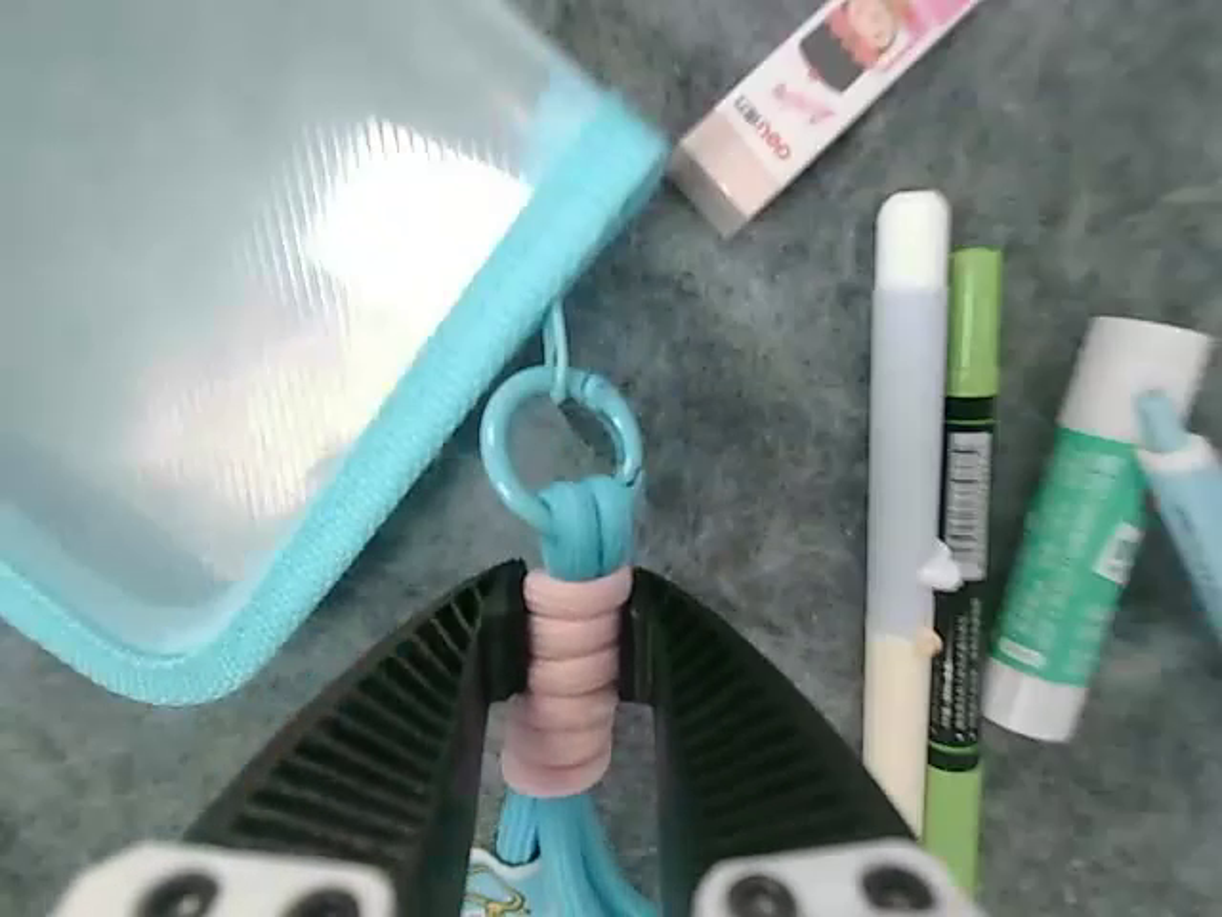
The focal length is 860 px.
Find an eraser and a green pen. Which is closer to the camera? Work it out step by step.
Eraser: at (820, 86), depth ≈ 14.1 cm
Green pen: at (963, 499), depth ≈ 16.8 cm
Comparison: 14.1 < 16.8
Answer: eraser
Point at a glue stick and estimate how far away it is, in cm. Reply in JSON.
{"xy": [1079, 533], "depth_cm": 16.2}
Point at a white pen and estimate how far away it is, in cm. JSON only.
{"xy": [909, 480], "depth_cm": 16.6}
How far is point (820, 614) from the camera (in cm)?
18.0
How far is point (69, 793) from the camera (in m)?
0.181
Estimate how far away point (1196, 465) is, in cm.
15.3
